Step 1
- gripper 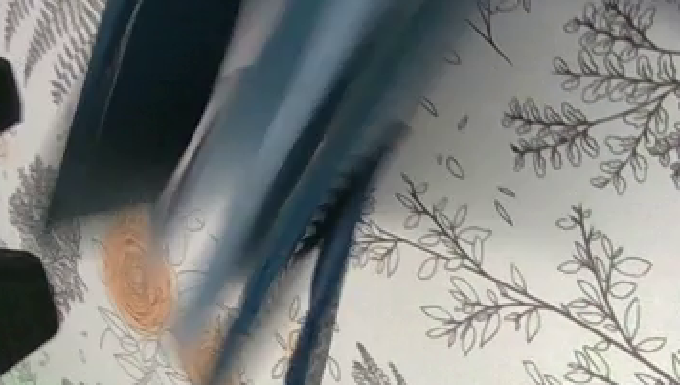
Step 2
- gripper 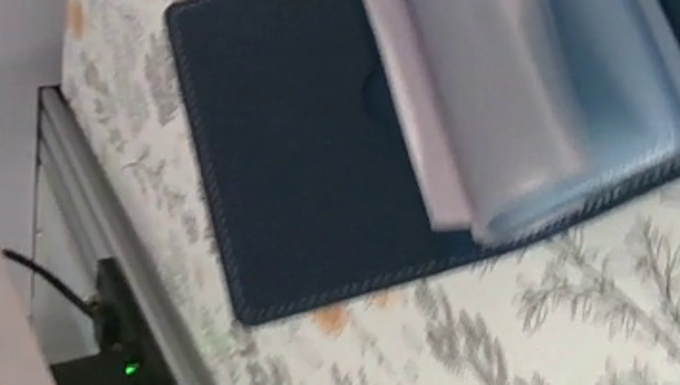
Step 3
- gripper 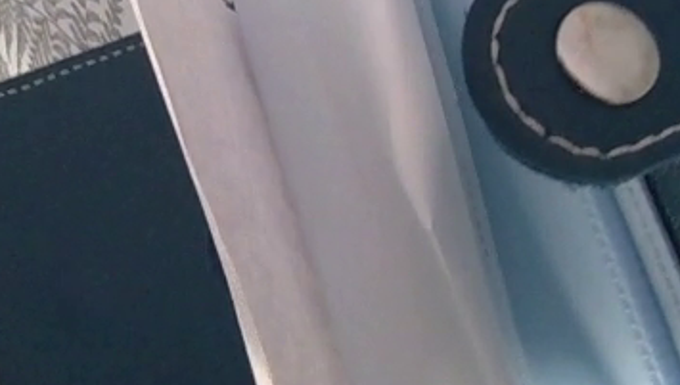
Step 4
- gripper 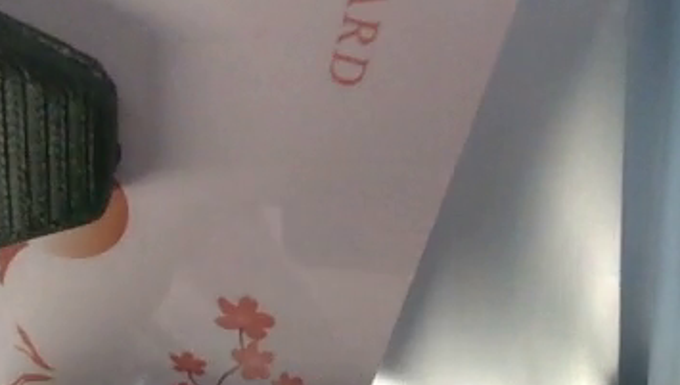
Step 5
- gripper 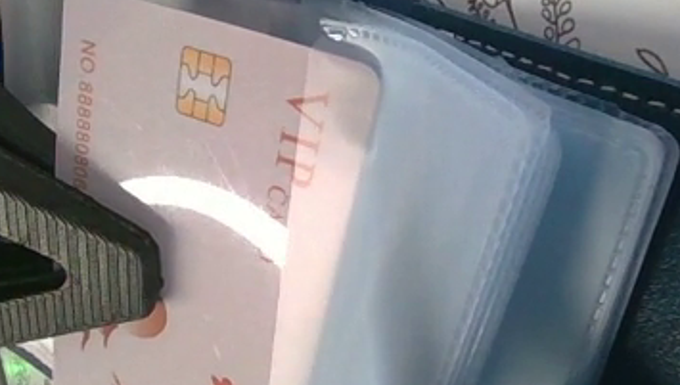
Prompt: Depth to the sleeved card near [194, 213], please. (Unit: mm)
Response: 134 mm

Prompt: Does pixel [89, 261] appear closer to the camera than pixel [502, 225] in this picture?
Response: No

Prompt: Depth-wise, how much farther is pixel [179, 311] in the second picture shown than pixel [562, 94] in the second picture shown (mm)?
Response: 286 mm

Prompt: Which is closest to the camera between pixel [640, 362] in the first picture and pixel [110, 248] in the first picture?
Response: Pixel [640, 362] in the first picture

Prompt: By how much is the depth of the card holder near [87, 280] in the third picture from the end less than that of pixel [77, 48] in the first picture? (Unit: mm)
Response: 106 mm

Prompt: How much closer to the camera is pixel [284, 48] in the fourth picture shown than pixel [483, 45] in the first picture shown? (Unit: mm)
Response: 90 mm

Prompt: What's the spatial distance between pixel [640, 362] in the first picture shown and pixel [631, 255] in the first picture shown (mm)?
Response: 20 mm

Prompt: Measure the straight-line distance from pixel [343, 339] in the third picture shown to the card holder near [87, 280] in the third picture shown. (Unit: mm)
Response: 62 mm

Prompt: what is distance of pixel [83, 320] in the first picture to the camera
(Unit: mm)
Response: 295 mm

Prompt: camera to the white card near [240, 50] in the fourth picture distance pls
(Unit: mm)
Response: 73 mm

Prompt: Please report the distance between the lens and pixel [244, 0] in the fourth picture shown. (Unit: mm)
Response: 71 mm

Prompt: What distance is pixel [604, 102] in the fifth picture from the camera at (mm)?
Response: 92 mm

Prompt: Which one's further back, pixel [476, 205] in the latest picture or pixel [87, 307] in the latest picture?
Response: Pixel [87, 307] in the latest picture

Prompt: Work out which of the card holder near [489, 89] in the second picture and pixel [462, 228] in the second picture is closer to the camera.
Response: The card holder near [489, 89] in the second picture

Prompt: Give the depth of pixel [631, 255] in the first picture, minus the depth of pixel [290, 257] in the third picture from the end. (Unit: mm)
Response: 26 mm

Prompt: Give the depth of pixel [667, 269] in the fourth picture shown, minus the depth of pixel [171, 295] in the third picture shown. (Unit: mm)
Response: -67 mm

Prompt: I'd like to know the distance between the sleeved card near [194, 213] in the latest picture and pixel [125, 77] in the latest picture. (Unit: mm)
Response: 25 mm

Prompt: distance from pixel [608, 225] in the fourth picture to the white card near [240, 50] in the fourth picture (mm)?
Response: 49 mm

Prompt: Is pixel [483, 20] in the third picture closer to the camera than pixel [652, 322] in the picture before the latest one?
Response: Yes

